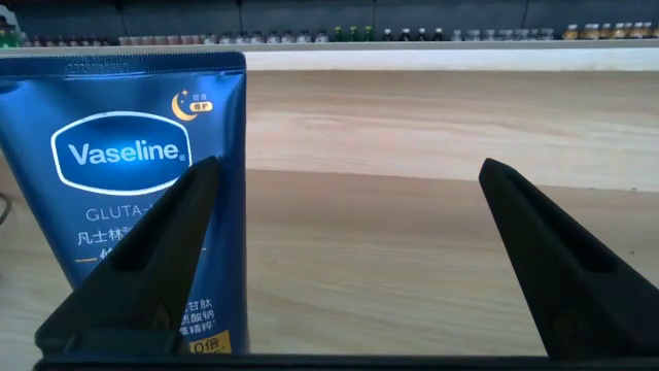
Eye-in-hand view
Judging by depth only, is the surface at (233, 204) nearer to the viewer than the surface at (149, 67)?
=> Nope
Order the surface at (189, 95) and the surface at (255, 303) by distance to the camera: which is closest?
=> surface at (189, 95)
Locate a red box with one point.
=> No red box visible
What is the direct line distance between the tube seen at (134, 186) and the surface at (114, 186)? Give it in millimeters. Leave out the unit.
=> 7
